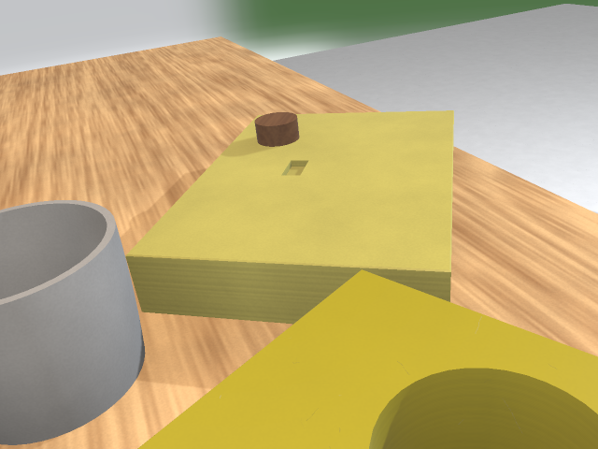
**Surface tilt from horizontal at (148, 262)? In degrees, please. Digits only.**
89

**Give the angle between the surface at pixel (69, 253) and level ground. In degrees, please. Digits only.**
88

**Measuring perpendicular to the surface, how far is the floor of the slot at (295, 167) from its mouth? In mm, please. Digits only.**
3

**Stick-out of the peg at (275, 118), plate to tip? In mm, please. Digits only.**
12

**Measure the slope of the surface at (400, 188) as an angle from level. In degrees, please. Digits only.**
0

